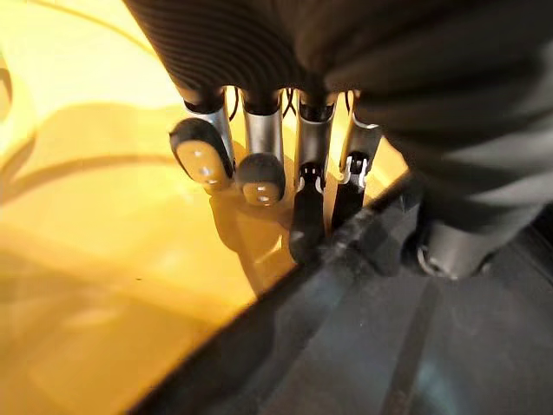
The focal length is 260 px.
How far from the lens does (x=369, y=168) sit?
0.125m

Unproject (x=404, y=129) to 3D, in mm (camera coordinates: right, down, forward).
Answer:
(26, -15, 52)

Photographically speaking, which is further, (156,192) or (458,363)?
(156,192)

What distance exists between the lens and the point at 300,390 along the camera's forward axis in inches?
2.02

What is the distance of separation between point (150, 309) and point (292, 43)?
8.5cm

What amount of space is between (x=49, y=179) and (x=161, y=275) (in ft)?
0.190

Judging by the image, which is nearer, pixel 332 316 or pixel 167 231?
pixel 332 316

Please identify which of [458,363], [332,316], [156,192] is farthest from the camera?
[156,192]

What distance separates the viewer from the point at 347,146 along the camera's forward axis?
12.7 centimetres

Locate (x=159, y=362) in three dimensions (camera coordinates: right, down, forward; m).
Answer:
(-0.033, 0.044, 0.075)

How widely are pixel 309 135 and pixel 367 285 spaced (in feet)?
0.194

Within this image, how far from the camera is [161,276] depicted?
0.091 meters

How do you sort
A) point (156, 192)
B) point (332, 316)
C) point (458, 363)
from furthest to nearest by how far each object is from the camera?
1. point (156, 192)
2. point (458, 363)
3. point (332, 316)

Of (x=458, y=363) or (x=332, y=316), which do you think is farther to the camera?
(x=458, y=363)

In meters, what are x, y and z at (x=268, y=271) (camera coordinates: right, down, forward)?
(-0.003, 0.026, 0.105)

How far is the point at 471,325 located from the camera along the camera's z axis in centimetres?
9.7

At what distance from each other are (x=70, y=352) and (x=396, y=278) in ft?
0.334

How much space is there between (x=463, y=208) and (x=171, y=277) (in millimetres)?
89

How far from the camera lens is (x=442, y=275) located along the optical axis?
89 millimetres

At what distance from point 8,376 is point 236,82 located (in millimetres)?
93

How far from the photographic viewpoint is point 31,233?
9.2cm

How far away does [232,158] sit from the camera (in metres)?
0.116

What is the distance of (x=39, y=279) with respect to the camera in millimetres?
85
